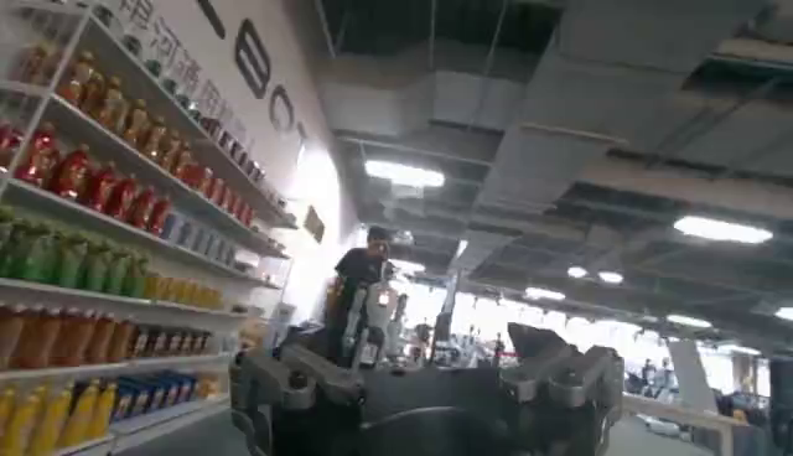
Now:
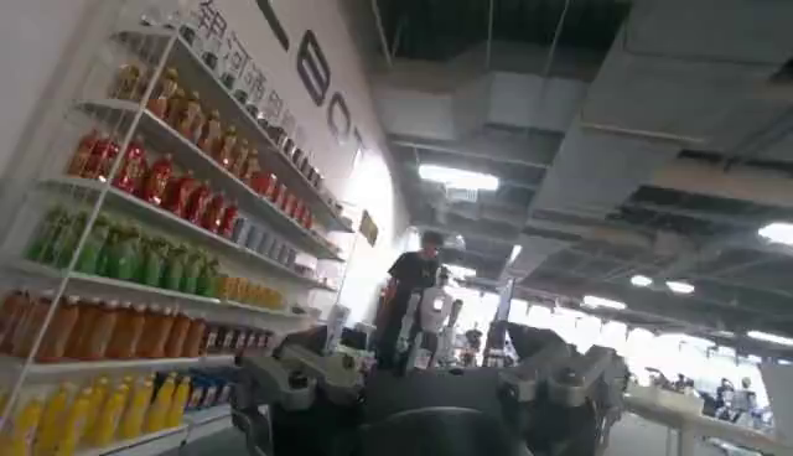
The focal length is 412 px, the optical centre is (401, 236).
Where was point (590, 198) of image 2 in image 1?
[529, 195]
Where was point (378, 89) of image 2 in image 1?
[323, 84]
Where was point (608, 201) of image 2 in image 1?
[546, 197]
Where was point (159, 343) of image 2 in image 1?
[78, 349]
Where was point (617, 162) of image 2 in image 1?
[553, 160]
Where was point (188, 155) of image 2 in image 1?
[109, 146]
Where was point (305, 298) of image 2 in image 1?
[247, 296]
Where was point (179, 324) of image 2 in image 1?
[102, 327]
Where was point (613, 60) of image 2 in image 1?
[547, 62]
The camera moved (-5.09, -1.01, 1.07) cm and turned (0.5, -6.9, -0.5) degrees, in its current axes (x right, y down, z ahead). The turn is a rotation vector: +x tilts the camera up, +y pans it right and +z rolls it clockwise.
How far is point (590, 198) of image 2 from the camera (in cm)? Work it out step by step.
Match in image 1: (529, 195)
Lens distortion: small
Without the rotation = (529, 195) rotated by (-0.5, 6.9, 0.5) degrees = (586, 198)
Shift in x = 586 - 590 = -4 px, too small to triangulate
Estimated depth ~ 575.4 cm
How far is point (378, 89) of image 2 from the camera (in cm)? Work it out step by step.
Match in image 1: (323, 84)
Lens distortion: small
Without the rotation = (323, 84) rotated by (-0.5, 6.9, 0.5) degrees = (375, 90)
Shift in x = 375 - 378 = -3 px, too small to triangulate
Estimated depth ~ 481.6 cm
